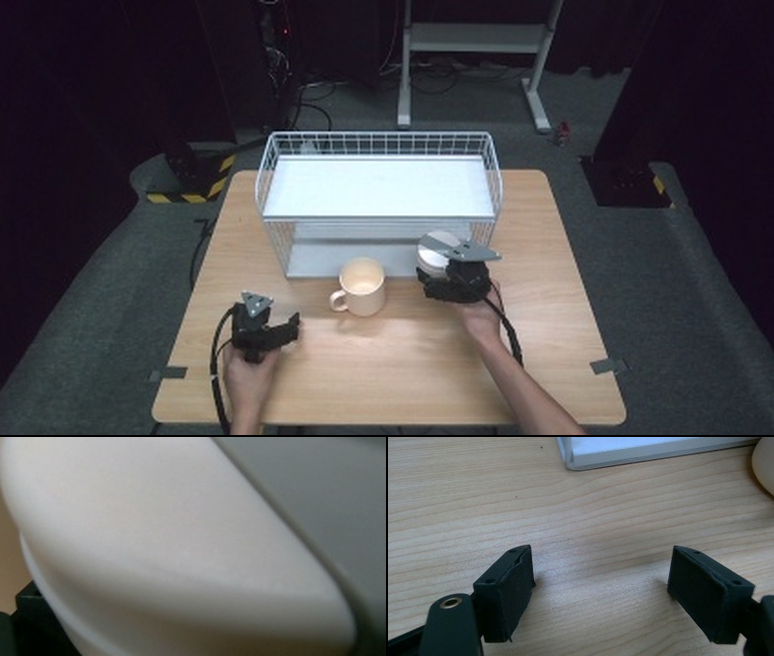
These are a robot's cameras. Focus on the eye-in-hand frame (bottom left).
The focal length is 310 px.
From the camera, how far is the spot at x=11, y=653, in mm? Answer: 66 mm
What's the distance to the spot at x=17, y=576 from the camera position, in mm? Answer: 155 mm
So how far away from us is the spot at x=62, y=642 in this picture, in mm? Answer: 80 mm
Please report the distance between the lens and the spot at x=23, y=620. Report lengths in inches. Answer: 3.2 in
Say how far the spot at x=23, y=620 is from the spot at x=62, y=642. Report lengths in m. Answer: 0.011 m
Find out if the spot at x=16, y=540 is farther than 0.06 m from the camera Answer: Yes
